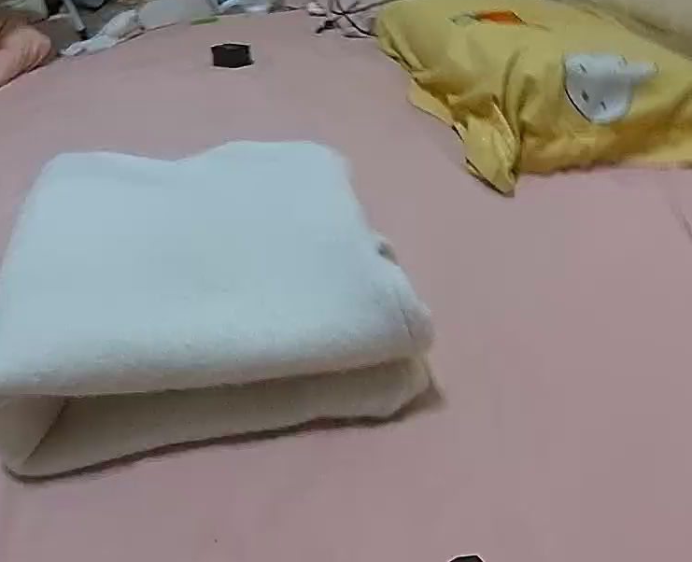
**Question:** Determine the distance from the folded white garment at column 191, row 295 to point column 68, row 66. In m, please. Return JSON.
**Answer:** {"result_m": 1.108}

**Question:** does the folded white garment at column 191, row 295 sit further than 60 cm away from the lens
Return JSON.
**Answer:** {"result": false}

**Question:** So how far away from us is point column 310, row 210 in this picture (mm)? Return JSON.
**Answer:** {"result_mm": 335}

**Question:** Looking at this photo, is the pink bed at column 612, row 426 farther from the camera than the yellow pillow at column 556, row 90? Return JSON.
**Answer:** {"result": false}

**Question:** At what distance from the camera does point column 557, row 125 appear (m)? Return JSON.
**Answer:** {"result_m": 0.512}

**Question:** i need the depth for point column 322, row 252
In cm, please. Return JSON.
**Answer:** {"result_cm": 29.7}

